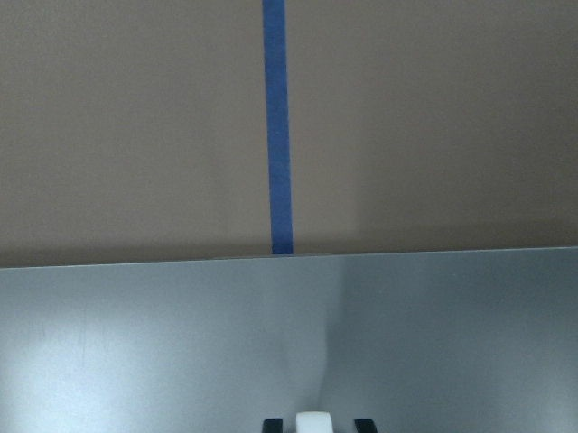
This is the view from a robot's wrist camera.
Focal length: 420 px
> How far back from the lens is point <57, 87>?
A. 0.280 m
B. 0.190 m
B. 0.190 m
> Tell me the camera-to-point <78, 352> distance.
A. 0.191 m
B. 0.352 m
A. 0.191 m
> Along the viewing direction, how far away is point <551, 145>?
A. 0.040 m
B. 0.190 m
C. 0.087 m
B. 0.190 m
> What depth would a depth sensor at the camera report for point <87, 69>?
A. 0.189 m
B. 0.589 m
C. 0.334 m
A. 0.189 m
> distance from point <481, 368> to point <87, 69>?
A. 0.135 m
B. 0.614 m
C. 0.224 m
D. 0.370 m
C. 0.224 m
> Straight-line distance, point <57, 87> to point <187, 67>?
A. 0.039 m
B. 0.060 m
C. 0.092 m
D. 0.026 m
B. 0.060 m
